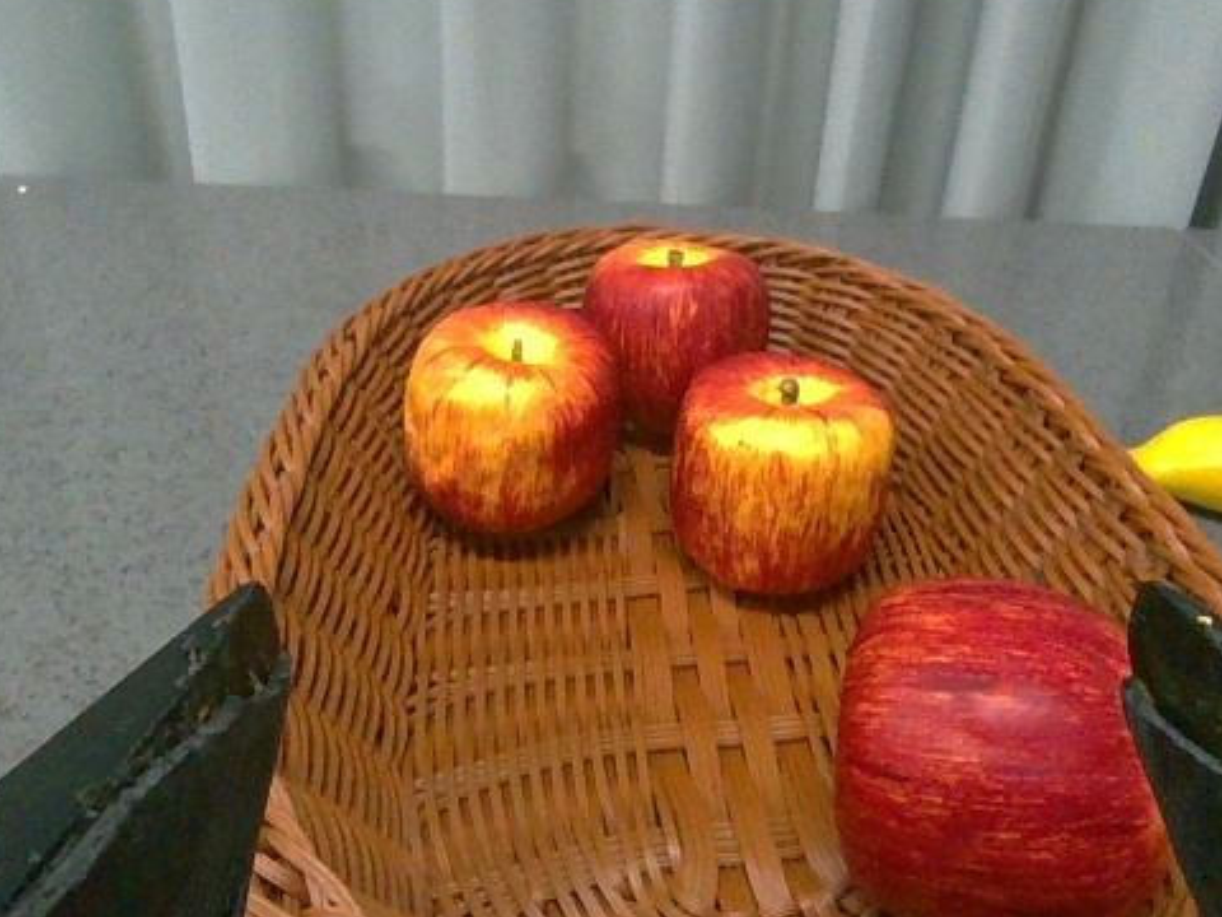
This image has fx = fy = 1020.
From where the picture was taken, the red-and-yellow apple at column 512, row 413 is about 29.3 centimeters away.
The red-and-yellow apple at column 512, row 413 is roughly 6.5 centimeters across.
